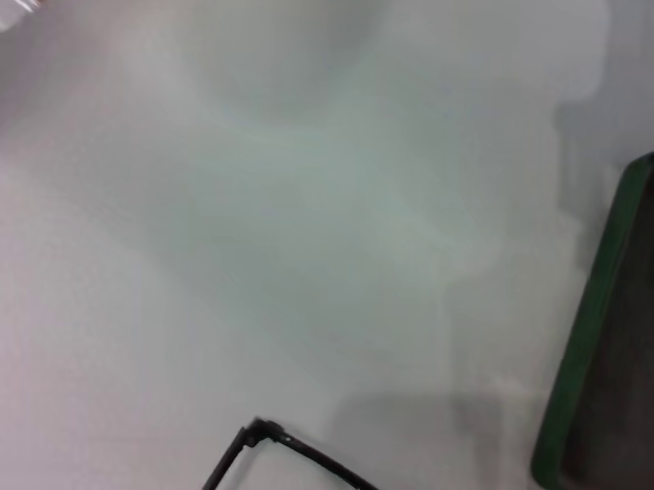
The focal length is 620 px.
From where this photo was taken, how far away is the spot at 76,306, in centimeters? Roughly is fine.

Approximately 25 centimeters

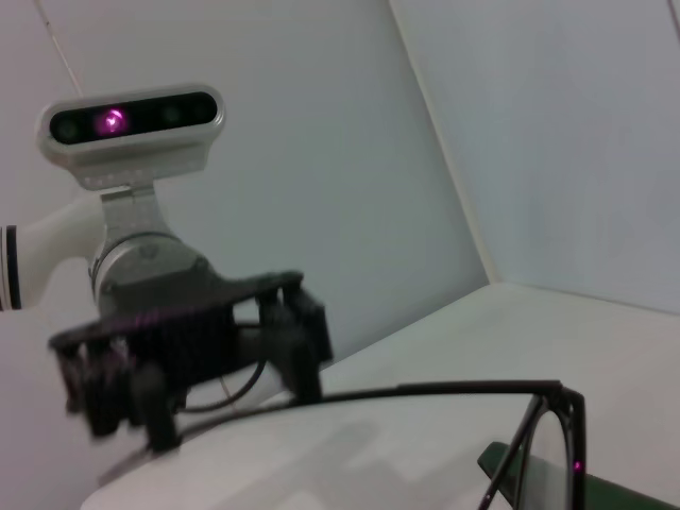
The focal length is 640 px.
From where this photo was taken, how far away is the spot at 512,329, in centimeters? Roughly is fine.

Approximately 64 centimeters

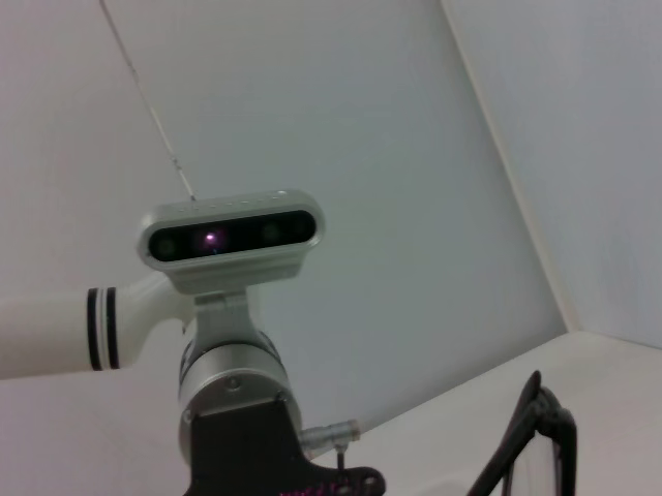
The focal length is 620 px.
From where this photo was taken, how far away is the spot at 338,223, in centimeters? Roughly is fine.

Approximately 70 centimeters

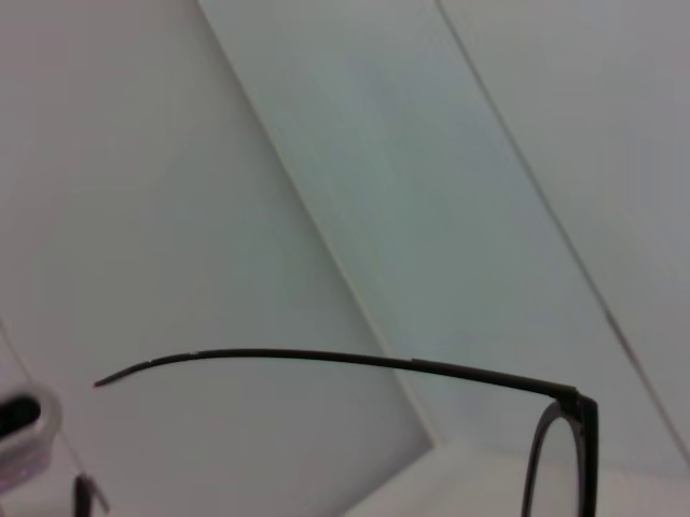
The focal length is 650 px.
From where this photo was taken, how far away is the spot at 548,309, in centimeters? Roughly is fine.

Approximately 53 centimeters

